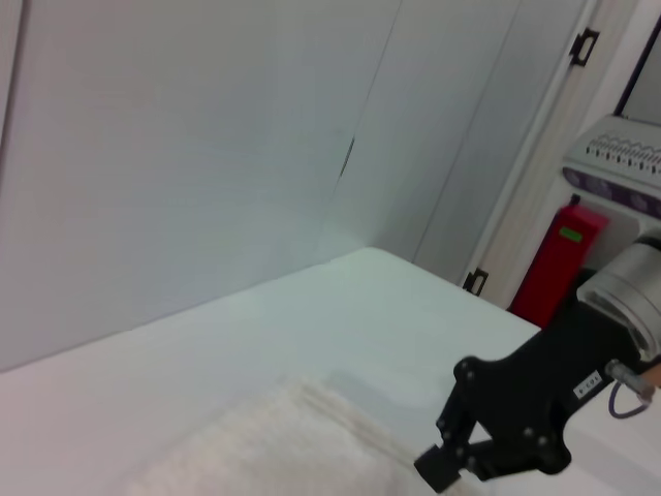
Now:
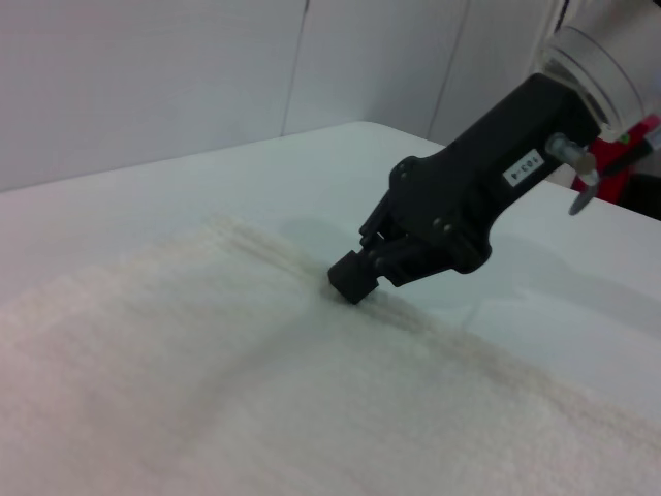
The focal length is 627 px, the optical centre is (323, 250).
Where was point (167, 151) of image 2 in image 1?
[226, 287]
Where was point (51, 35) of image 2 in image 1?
[168, 214]
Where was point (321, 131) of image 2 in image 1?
[338, 257]
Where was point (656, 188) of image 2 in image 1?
hidden
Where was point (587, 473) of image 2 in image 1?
out of view
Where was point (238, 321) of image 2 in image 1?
[314, 475]
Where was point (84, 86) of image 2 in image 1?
[181, 247]
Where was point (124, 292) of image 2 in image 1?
[225, 443]
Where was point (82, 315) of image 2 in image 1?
[200, 467]
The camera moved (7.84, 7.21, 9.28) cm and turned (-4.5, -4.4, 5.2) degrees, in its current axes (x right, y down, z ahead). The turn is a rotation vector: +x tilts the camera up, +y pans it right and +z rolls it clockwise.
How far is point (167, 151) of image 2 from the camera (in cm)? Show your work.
In image 1: (226, 287)
Lens distortion: small
Corrected for the turn = (226, 287) rotated by (4.5, 4.4, -5.2) degrees = (276, 244)
Disparity in x = 276 − 167 = 109 px
Pixels from centre = 276 − 323 = -47 px
Depth = (focal length × move right − pixels from centre × move ahead) / disparity = (627 × 7.84 − (-47) × 9.28) / 109 = (4915.68 − (-436.16)) / 109 = 5351.84 / 109 = 49.1 cm
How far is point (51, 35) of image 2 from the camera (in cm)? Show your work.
In image 1: (168, 214)
Lens distortion: small
Corrected for the turn = (168, 214) rotated by (4.5, 4.4, -5.2) degrees = (213, 177)
Disparity in x = 213 − 51 = 162 px
Pixels from centre = 213 − 323 = -110 px
Depth = (focal length × move right − pixels from centre × move ahead) / disparity = (627 × 7.84 − (-110) × 9.28) / 162 = (4915.68 − (-1020.8)) / 162 = 5936.48 / 162 = 36.6 cm
